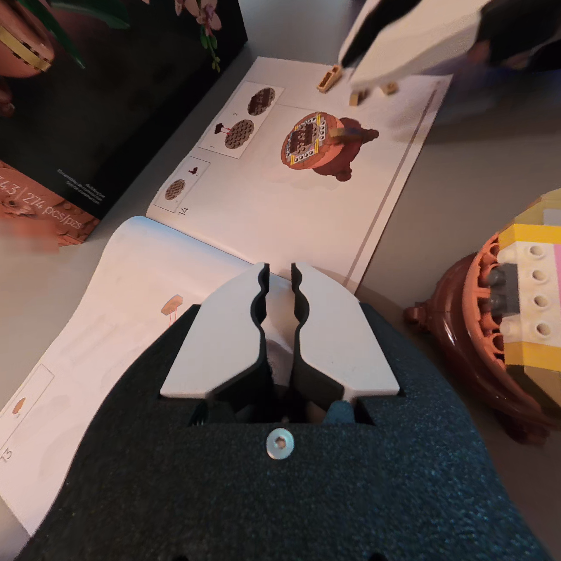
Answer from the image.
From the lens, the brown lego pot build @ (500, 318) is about 3.0 inches away.
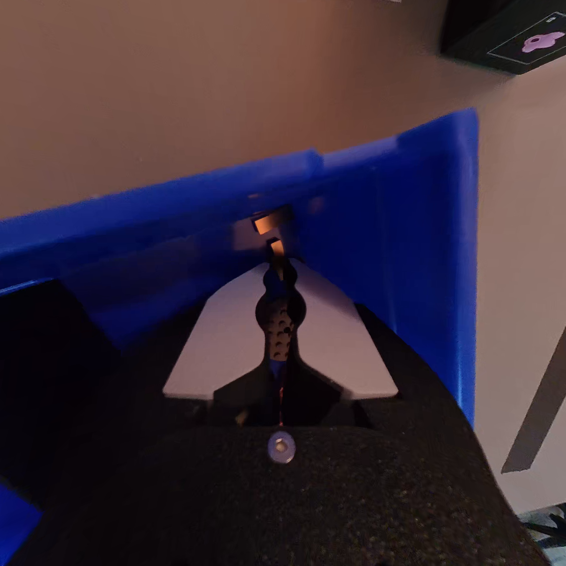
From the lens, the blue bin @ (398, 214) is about 2.6 inches away.
